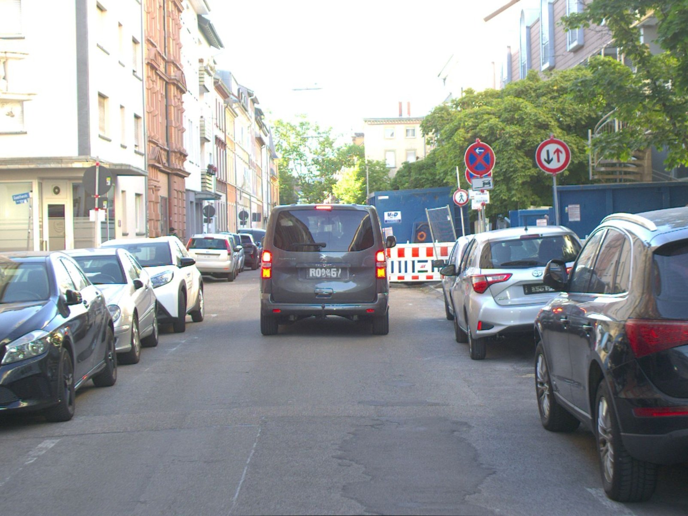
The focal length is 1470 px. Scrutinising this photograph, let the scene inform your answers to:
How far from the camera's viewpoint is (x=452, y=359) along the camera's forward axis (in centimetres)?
1761

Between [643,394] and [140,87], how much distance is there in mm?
43629

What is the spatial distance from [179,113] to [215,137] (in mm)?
17640

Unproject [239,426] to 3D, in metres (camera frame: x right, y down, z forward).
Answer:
(-0.83, 1.32, 11.66)

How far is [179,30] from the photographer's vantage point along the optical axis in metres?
61.9

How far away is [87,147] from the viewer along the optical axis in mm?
42254

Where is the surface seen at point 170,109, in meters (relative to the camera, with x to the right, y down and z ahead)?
(-6.98, -5.93, 59.14)

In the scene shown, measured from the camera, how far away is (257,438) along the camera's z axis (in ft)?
36.3

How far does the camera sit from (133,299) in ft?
57.8

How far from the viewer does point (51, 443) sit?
11427mm

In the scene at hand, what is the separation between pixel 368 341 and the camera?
20049 millimetres

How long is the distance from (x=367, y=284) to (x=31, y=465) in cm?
1044

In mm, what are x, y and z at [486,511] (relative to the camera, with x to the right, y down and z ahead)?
(802, 1418, 8306)

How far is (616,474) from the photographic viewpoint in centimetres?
853

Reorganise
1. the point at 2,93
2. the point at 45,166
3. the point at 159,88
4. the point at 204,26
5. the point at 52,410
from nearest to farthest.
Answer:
1. the point at 52,410
2. the point at 2,93
3. the point at 45,166
4. the point at 159,88
5. the point at 204,26

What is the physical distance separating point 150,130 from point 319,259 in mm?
34336

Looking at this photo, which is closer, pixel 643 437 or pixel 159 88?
pixel 643 437

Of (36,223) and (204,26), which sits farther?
(204,26)

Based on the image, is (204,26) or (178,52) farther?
(204,26)

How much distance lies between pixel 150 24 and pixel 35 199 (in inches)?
586

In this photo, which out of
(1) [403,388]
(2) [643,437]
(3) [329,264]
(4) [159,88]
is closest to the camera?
(2) [643,437]

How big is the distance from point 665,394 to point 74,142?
3592cm

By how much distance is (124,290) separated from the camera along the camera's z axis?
17923 mm
